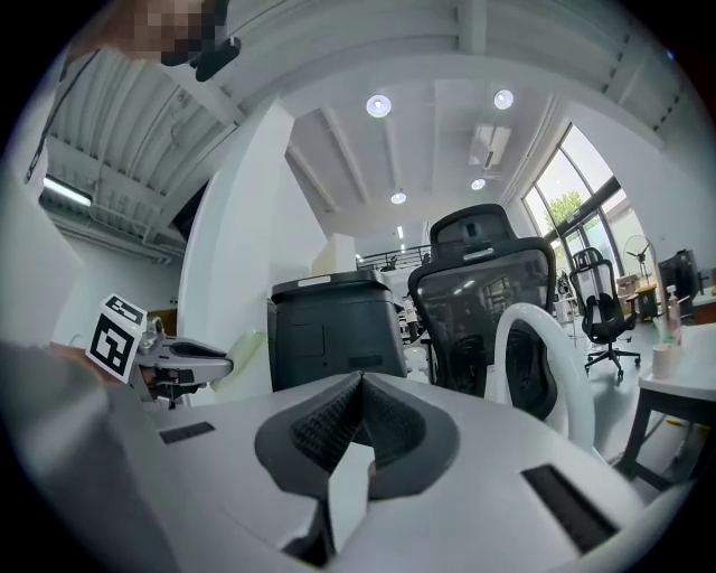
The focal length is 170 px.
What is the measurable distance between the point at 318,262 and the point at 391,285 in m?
1.697

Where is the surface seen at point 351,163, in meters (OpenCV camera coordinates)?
(-0.327, -4.067, 4.817)

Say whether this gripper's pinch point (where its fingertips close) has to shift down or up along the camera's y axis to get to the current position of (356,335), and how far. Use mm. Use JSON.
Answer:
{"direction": "down", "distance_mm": 122}

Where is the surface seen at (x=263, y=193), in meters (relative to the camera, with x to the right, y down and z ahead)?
(-0.457, -0.441, 0.661)

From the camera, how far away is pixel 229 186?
49.9cm

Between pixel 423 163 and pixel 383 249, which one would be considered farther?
pixel 383 249

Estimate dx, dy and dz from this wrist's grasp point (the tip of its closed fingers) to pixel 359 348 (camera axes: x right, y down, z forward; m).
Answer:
(-0.001, 0.169, 0.489)

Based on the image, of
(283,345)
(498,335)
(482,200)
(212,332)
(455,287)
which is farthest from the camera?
(482,200)

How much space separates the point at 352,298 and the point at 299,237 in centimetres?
231.8

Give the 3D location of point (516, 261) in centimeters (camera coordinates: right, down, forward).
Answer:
(49.9, -8.6, 43.0)

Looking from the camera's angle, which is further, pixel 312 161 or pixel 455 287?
pixel 312 161

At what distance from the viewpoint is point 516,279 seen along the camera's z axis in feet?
1.444

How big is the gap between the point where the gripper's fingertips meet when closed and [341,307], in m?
0.535

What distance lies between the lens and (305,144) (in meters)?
4.162

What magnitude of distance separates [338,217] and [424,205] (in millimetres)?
3529

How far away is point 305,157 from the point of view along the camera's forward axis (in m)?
4.524

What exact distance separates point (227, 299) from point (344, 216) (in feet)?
22.477

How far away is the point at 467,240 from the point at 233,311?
80.9 cm

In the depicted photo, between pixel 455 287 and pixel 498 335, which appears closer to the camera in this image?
pixel 498 335

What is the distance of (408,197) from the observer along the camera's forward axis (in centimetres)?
589.4

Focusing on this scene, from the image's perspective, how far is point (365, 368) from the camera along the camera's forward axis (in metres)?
0.574

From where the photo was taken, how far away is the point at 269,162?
692 millimetres

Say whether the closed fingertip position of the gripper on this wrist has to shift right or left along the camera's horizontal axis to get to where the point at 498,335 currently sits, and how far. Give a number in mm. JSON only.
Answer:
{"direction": "right", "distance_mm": 181}

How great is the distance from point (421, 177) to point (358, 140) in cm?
249.4

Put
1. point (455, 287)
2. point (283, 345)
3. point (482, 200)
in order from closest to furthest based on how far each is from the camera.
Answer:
1. point (455, 287)
2. point (283, 345)
3. point (482, 200)

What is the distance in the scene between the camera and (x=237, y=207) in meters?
0.522

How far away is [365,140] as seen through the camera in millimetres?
4195
